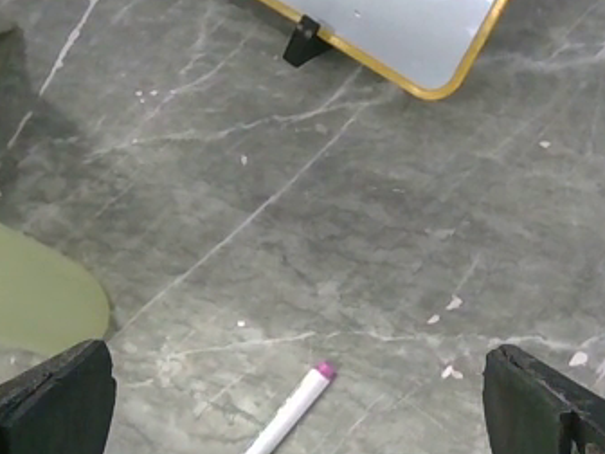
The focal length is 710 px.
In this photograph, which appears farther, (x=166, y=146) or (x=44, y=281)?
(x=166, y=146)

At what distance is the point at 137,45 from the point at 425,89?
0.690 feet

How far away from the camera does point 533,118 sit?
44.5cm

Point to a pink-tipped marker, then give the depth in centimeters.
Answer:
(267, 447), 40.7 centimeters

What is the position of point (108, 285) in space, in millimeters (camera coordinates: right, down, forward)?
(-126, 38, 463)

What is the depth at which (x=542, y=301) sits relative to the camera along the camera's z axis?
412 millimetres

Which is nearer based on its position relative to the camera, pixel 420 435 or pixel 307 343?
pixel 420 435

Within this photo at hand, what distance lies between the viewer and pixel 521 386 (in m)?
0.12

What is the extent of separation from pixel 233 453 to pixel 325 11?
27.9 centimetres

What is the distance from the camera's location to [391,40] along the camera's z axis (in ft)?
1.44

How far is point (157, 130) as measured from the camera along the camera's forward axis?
489 mm

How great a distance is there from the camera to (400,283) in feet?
1.41

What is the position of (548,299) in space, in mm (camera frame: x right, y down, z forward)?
(145, 43, 412)

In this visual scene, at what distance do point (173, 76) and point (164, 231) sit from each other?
4.38 inches

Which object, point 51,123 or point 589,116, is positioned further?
point 51,123

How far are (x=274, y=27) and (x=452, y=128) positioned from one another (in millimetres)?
143

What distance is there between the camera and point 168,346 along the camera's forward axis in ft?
1.46

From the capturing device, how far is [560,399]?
10.7 cm
